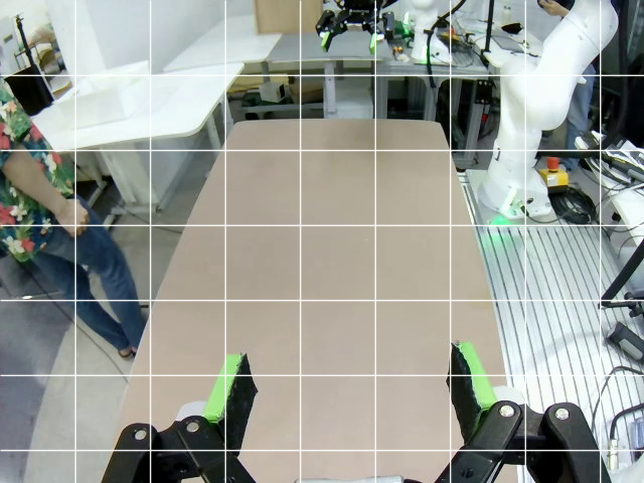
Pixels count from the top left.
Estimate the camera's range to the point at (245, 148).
3.1 ft.
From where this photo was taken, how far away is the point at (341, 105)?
6.2 ft.
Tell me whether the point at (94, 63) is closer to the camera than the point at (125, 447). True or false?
False.
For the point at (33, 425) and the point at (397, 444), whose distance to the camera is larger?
The point at (33, 425).
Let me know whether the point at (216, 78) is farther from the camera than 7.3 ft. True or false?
False.
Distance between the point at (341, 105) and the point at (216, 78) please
2.6 ft.
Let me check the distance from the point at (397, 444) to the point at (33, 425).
6.1 ft.
